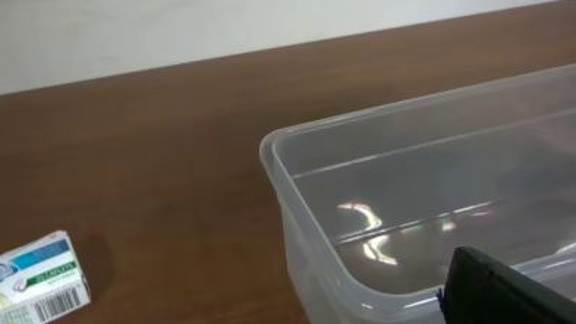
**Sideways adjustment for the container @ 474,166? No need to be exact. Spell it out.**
Right: one hundred seventy-four millimetres

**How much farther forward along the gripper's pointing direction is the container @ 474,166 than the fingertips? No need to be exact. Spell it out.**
Two hundred three millimetres

